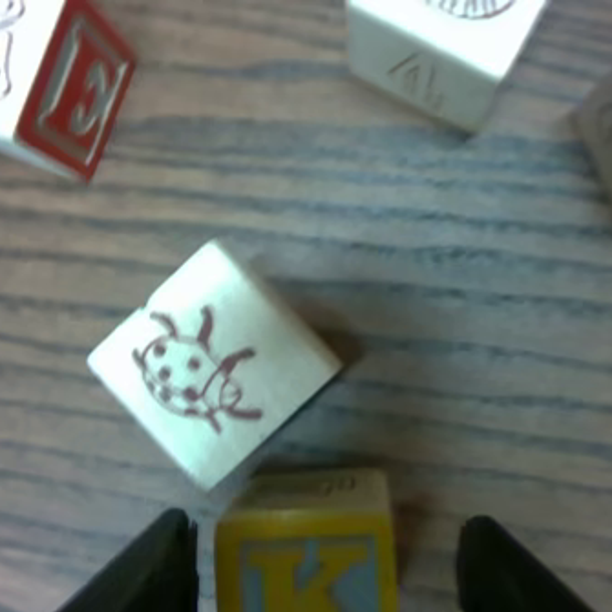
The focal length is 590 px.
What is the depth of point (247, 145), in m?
0.128
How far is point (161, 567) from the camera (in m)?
0.074
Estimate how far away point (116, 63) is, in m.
0.121
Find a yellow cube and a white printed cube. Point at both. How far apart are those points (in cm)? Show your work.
Yellow cube: at (306, 563), depth ≈ 9.2 cm
White printed cube: at (212, 364), depth ≈ 9.7 cm
Difference across the image ≈ 3.4 cm
Depth difference = 9.7 − 9.2 = 0.5 cm
Total distance = √(difference across the image² + depth difference²) = √(3.4² + 0.5²) = 3.4 cm
